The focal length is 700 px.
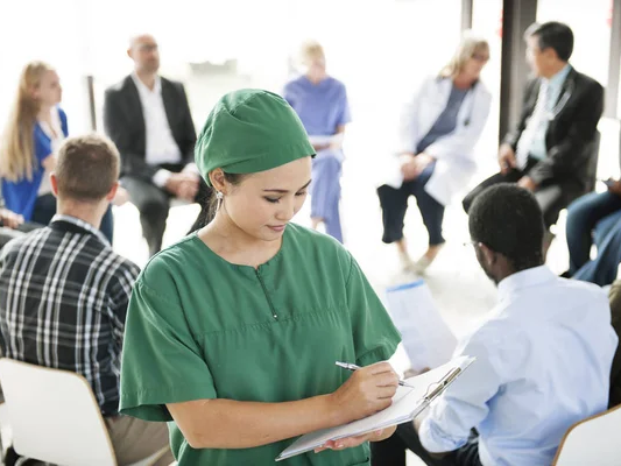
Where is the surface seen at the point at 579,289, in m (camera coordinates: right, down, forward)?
(0.65, 0.14, 1.69)

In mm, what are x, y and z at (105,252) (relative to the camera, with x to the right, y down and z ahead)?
(-570, 53, 1959)

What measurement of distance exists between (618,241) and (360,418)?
2415mm

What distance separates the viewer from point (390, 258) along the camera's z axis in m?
4.86

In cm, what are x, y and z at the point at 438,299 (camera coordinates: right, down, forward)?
(76, 40, 414)

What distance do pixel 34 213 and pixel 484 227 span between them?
2.87 metres

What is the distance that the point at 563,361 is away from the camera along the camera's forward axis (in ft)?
5.38

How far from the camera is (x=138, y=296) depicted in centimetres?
122

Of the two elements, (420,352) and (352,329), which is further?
(420,352)

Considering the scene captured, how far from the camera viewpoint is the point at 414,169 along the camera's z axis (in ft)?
14.6

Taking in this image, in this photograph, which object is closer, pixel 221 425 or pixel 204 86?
pixel 221 425

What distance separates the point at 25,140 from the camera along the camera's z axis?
12.4ft

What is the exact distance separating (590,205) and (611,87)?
5.19 feet

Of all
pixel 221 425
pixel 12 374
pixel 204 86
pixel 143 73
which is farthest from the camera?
pixel 204 86

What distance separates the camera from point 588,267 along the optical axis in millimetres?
3268

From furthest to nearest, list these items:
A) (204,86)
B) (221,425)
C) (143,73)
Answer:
(204,86) > (143,73) > (221,425)

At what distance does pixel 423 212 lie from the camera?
4.54 m

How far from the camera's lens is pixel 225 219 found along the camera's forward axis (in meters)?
1.31

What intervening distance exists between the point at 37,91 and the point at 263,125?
3.06 m

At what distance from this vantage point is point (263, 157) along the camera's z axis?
1.17 meters

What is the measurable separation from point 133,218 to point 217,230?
15.4ft

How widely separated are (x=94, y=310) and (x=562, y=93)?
9.81 ft

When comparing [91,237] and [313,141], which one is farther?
[313,141]
